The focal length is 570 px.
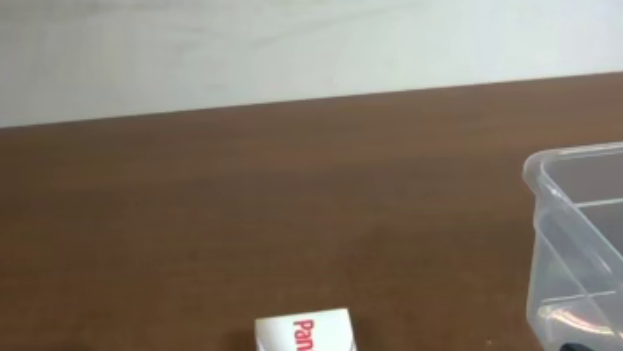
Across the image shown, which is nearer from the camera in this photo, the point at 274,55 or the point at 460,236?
the point at 460,236

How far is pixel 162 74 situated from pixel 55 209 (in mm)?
199

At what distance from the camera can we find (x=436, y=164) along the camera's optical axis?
48.8 cm

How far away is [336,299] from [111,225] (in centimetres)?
18.8

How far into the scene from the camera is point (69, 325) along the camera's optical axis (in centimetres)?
33.7

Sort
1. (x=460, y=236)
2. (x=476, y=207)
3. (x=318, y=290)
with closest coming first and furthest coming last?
(x=318, y=290) → (x=460, y=236) → (x=476, y=207)

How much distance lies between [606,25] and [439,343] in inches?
18.07

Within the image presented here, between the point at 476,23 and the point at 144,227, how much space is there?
39.8 centimetres

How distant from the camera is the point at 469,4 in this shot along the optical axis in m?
0.590

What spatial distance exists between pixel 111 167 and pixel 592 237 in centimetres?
39.6

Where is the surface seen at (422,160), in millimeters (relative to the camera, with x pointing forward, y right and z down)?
(495, 94, -13)

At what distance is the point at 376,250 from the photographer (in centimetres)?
39.2

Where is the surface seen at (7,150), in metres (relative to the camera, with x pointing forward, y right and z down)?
(0.543, -0.299, -0.025)

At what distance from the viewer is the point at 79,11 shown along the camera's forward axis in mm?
546

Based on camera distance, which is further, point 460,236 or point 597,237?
point 460,236

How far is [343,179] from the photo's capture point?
0.471 meters

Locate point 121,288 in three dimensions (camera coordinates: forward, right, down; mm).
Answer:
(365, -124, 74)

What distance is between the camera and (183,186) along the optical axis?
1.547ft

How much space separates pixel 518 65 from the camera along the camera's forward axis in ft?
2.067

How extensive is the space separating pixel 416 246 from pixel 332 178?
0.108 m

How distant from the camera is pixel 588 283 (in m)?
0.248

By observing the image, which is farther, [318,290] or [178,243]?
[178,243]

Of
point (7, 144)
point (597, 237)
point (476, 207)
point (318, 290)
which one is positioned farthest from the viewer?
point (7, 144)
